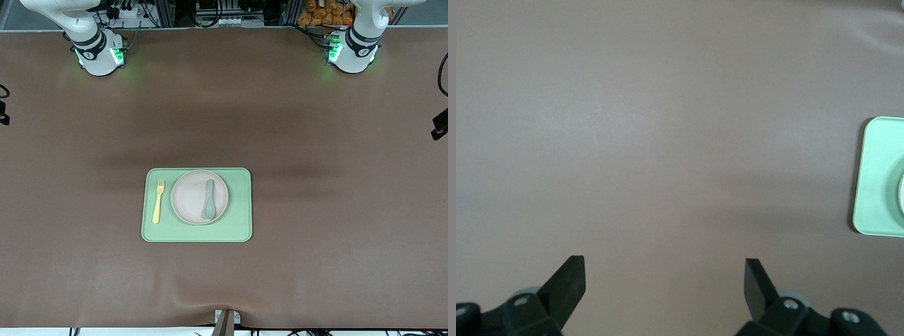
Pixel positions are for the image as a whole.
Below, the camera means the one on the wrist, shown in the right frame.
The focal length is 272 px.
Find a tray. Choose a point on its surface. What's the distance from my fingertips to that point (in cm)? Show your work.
Where the fingertips would meet: pixel (665, 273), depth ≈ 16.4 cm
Tray: pixel (879, 175), depth ≈ 60.2 cm
Ahead = object depth - fingertip depth = 60.2 - 16.4 = 43.8 cm
Right of the fingertips ≈ 45.2 cm
Down from the fingertips ≈ -5.3 cm
Straight-line distance = √(ahead² + right² + down²) = √(43.8² + 45.2² + (-5.3)²) = 63.2 cm
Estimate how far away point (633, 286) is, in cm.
62.4
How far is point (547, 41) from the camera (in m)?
0.582
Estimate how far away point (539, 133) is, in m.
0.598
